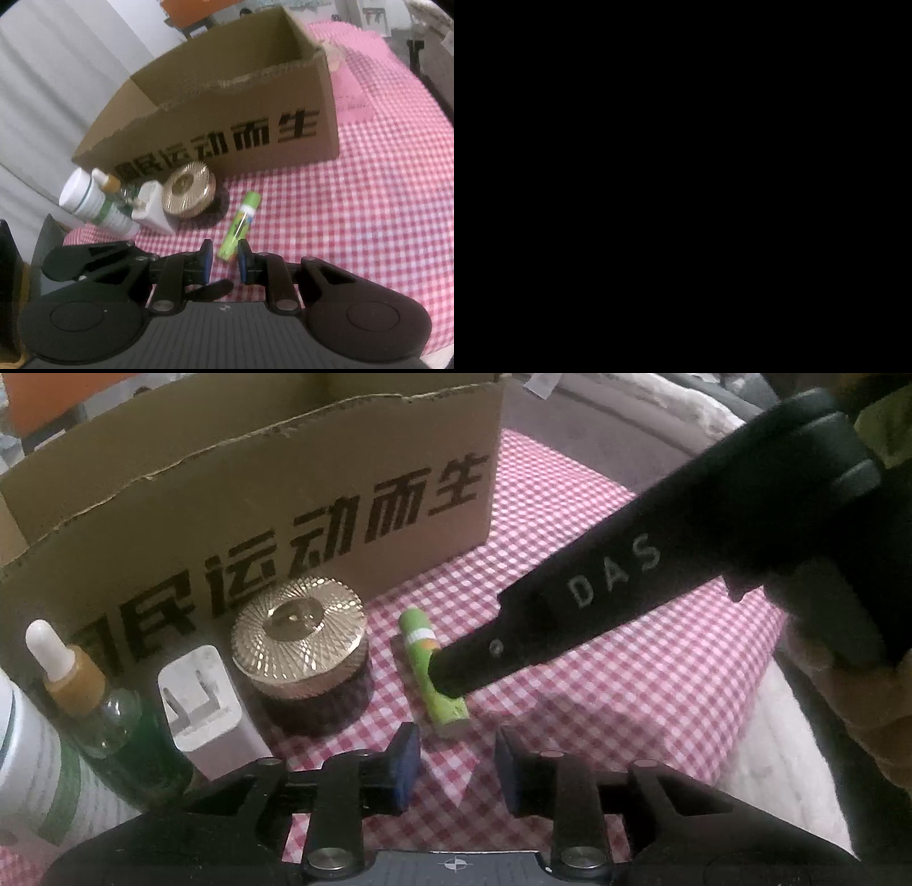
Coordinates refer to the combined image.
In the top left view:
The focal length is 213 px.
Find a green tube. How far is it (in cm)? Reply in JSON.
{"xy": [241, 224], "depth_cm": 18.0}
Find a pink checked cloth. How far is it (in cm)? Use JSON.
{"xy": [368, 227], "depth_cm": 13.5}
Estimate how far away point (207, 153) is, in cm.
19.1
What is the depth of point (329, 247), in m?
0.144
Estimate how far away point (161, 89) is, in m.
0.352
